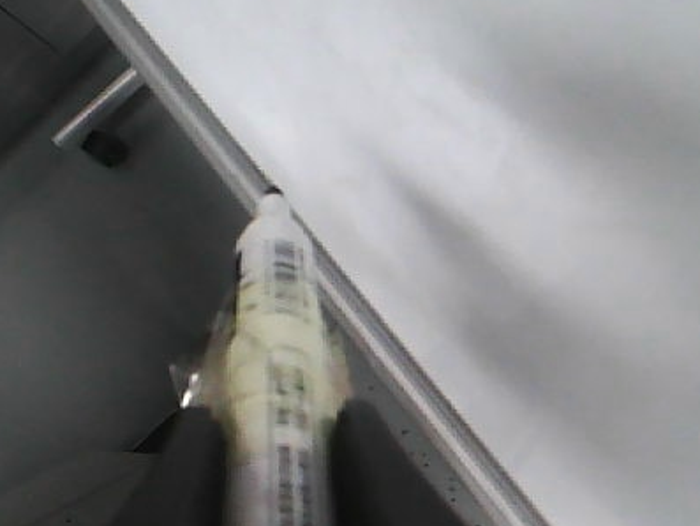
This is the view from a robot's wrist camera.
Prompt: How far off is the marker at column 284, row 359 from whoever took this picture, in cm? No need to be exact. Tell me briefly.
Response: The camera sees the marker at column 284, row 359 at a depth of 12 cm.

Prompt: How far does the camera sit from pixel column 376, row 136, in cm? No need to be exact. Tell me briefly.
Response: In this image, the depth of pixel column 376, row 136 is roughly 25 cm.

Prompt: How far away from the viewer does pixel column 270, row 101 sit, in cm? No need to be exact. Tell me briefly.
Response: Seen from the camera, pixel column 270, row 101 lies at a depth of 29 cm.

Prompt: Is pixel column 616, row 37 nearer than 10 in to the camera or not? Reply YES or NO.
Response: YES

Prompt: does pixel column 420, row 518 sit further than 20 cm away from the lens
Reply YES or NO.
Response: NO

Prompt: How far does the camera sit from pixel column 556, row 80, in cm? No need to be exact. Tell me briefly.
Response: The estimated depth of pixel column 556, row 80 from the camera is 19 cm.

